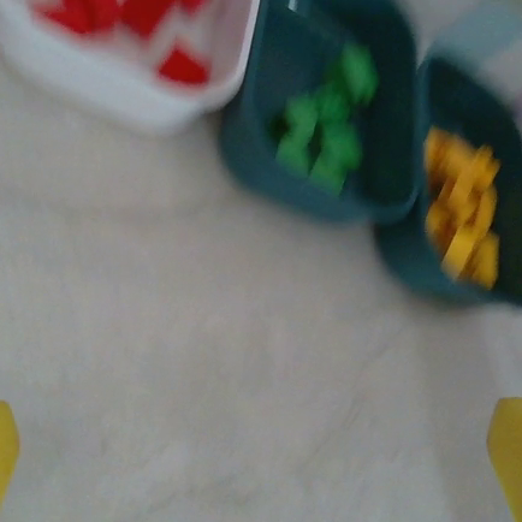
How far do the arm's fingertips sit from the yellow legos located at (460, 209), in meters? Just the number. 0.414
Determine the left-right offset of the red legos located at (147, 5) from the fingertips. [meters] left by 0.073
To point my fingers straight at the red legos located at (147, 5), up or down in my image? up
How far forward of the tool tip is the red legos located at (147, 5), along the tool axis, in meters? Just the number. 0.313
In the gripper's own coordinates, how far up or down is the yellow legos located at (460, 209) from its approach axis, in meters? down by 0.092
